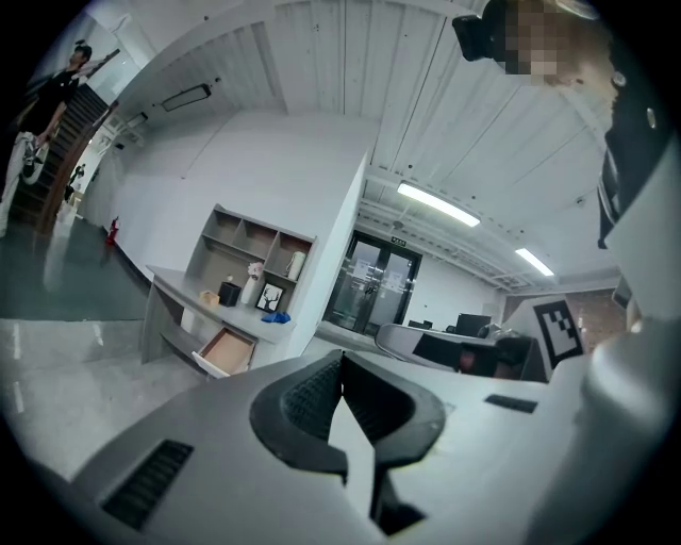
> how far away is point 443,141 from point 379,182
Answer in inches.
About 39.5 in.
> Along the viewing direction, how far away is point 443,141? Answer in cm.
About 128.2 cm.
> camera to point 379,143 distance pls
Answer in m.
About 1.671 m.
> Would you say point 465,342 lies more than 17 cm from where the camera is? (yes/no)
No.
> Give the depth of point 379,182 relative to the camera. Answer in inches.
About 82.5 in.
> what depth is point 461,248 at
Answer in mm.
About 2799 mm.
